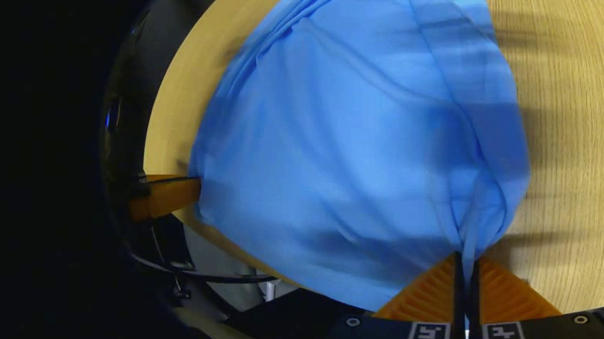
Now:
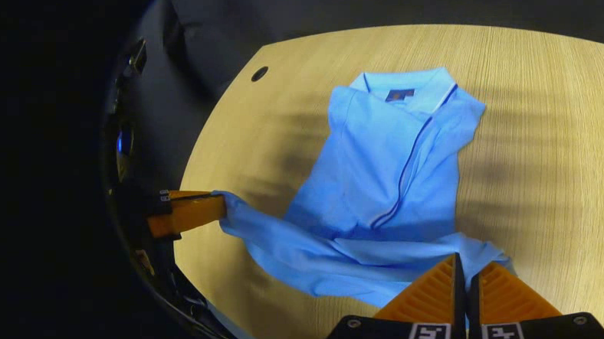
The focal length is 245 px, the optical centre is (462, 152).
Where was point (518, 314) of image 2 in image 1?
on the gripper
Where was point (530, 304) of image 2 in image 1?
on the gripper
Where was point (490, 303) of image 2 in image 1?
on the gripper
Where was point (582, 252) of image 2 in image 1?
out of view
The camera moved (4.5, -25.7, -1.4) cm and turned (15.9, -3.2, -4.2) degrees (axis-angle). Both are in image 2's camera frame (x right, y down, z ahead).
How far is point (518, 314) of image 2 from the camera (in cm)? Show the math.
Same point in image 1: it moves with the camera, so can't triangulate
Estimated depth ≈ 7.9 cm
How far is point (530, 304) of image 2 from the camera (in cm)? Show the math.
Same point in image 1: it moves with the camera, so can't triangulate
Estimated depth ≈ 8.5 cm
